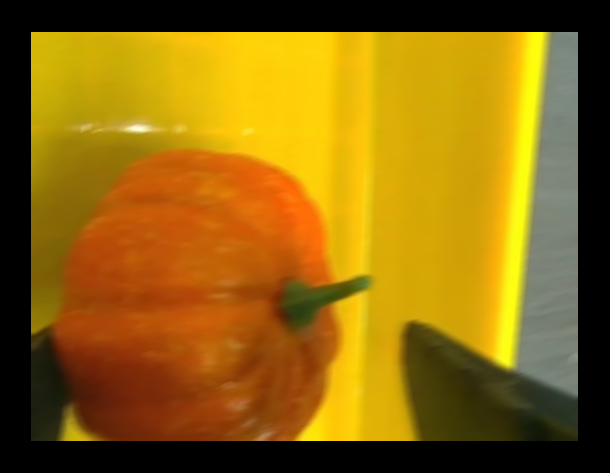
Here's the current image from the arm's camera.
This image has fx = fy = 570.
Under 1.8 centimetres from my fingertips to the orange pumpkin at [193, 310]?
no
